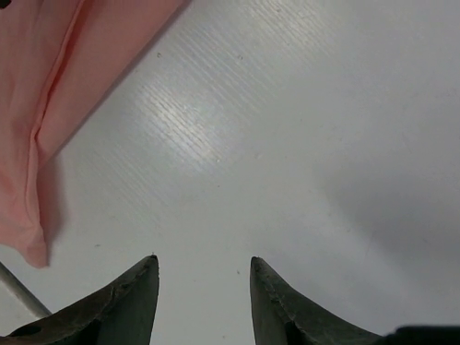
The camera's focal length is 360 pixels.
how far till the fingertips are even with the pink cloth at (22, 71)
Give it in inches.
8.0 in
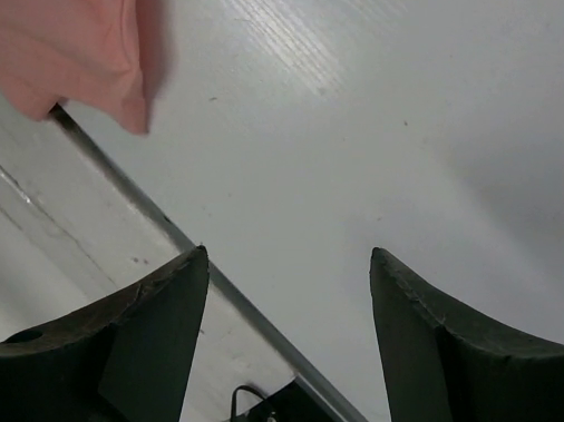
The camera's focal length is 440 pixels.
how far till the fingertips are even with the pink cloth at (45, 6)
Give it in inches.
8.9 in
